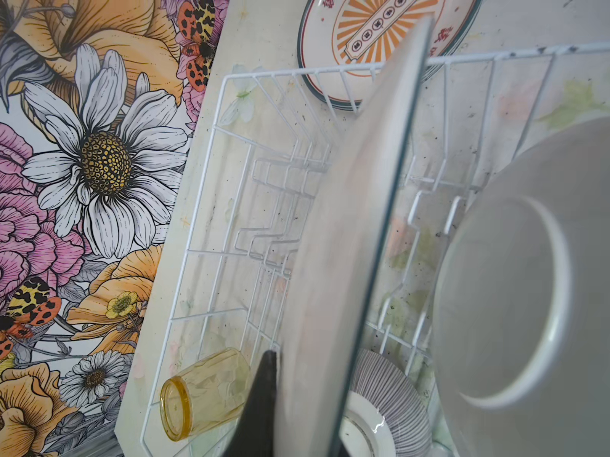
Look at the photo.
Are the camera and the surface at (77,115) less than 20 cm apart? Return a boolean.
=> False
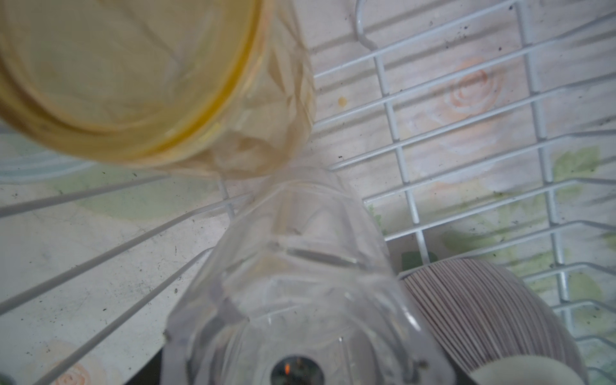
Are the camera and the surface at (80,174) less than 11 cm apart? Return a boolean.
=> False
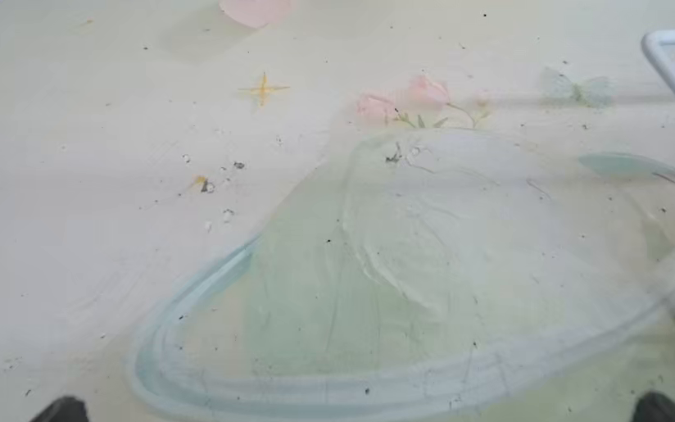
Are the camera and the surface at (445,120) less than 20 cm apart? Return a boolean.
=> False
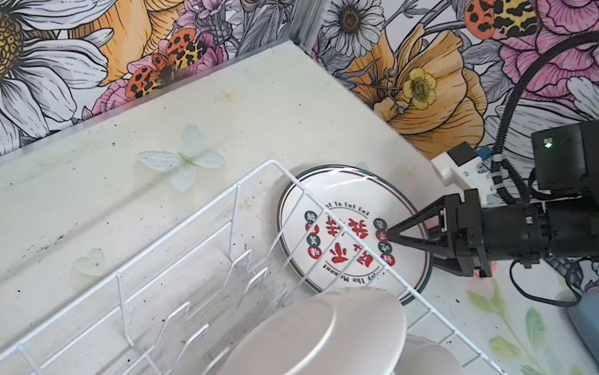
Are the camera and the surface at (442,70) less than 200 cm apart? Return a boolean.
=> True
